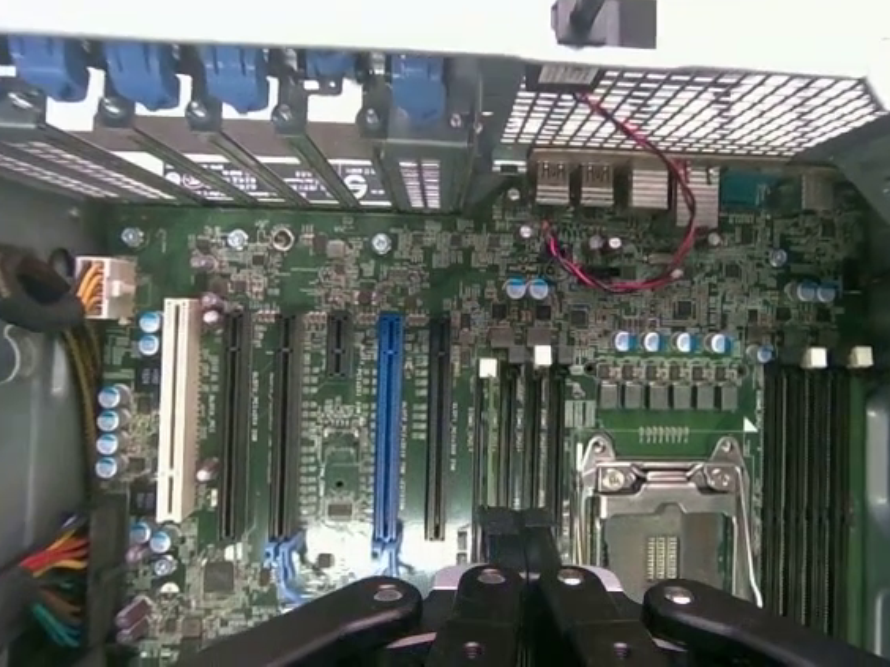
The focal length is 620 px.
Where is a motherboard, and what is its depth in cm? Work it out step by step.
Pixel: (335, 382)
Endpoints: (99, 437), (764, 401)
Apparent span = sqrt((764 - 99)^2 + (437 - 401)^2) = 666 px
True span ≈ 27.5 cm
Depth = focal length * true span / apparent span = 620 * 27.5 / 666 = 25.6 cm
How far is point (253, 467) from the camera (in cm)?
25.3
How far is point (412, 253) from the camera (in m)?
0.261
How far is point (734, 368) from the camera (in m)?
0.269
